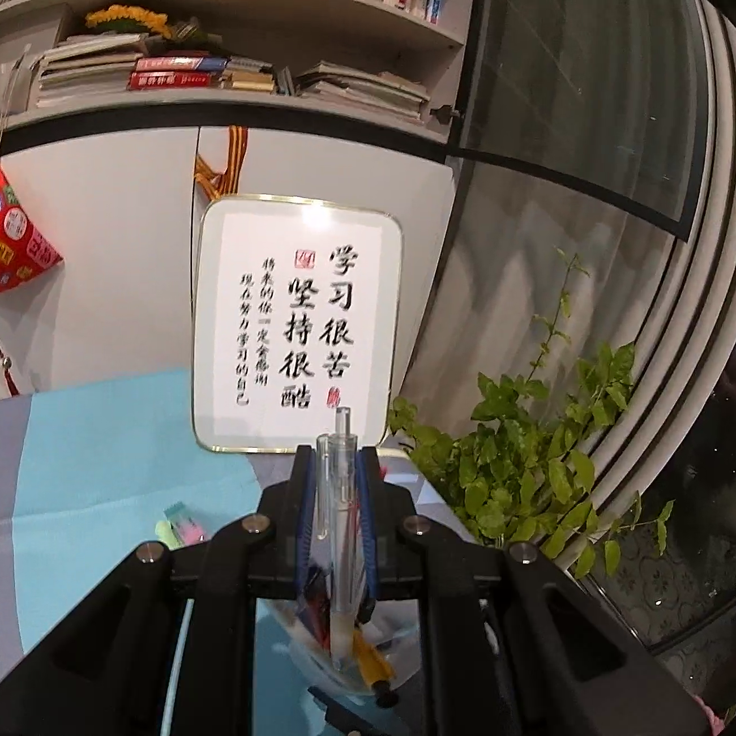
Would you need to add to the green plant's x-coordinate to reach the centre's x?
no

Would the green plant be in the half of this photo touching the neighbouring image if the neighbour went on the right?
yes

